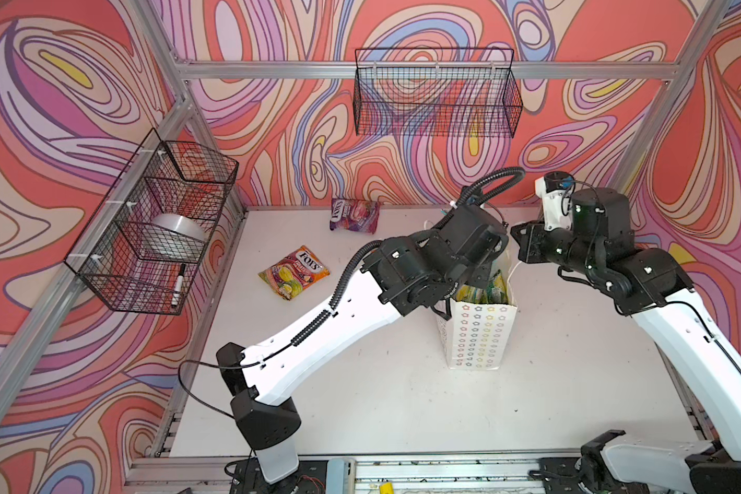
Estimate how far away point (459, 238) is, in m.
0.46
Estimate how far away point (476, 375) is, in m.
0.89
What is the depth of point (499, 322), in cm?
73.0
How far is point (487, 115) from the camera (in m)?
1.05
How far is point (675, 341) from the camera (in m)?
0.44
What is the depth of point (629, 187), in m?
1.17
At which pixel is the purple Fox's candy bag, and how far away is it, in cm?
(365, 218), 117.5 cm
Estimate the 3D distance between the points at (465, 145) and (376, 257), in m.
0.77
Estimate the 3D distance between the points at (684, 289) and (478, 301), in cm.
42.9
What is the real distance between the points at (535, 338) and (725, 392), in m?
0.55
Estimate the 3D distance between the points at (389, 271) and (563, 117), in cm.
85.8
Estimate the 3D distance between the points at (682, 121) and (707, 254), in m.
0.35
